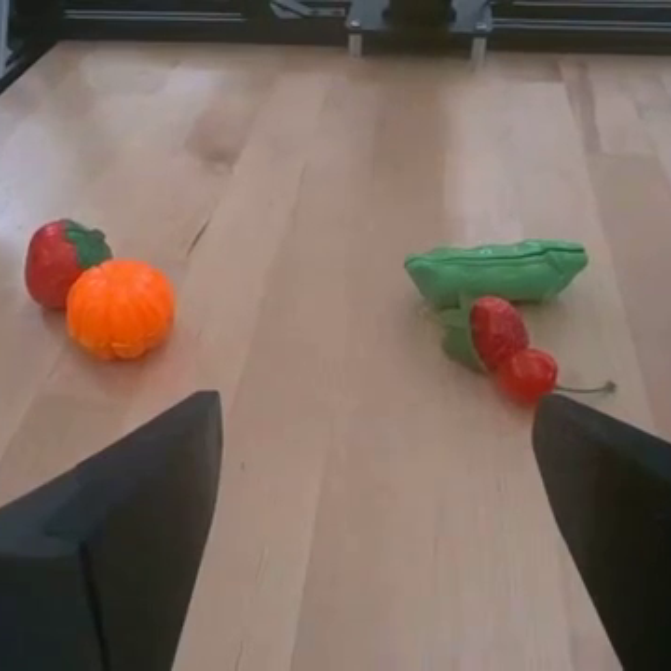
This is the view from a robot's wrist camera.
Suppose the green pea pod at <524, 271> gets nudged to the right in the picture; would it end up more centred?
no
If the gripper were directly over the red fruit at <68, 248> but should be over the green pea pod, which way should it shift to correct the error, right or left?
right
Scanning the camera image from right to left, does the red fruit at <68, 248> show up earlier than the gripper?
no
